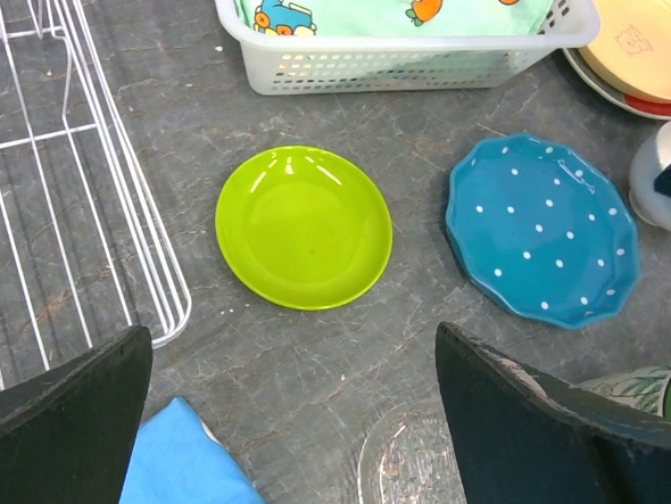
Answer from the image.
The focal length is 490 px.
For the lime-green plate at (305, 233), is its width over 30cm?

No

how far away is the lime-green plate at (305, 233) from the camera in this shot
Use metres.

0.42m

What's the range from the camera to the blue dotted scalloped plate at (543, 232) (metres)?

0.46m

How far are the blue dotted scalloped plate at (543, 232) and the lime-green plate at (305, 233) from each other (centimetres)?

23cm

